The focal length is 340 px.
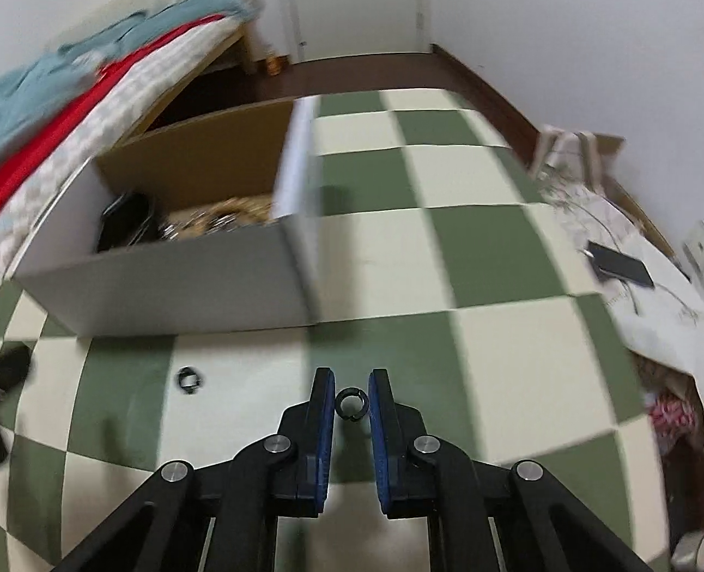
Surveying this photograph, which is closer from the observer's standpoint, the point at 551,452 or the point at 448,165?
the point at 551,452

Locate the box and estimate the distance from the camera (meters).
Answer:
(173, 281), 0.129 meters

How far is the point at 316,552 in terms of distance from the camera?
10.0cm

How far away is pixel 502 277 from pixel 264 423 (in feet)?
0.46

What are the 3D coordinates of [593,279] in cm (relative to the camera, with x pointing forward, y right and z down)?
(16.6, 14.6, -0.5)

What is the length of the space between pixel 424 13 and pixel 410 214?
2.17m

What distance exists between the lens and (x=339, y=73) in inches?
61.92

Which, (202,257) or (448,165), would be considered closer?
(202,257)

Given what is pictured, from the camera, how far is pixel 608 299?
426mm

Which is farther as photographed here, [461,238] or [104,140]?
[104,140]

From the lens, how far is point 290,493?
6.0cm

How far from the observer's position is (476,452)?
12.0 centimetres

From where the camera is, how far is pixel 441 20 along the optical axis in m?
1.48

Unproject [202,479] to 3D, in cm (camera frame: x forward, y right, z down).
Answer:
(6.1, -3.4, 4.3)

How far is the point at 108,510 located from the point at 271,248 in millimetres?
155

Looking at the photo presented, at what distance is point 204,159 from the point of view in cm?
20.2

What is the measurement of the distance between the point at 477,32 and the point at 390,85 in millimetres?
512

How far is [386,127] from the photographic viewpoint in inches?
10.96
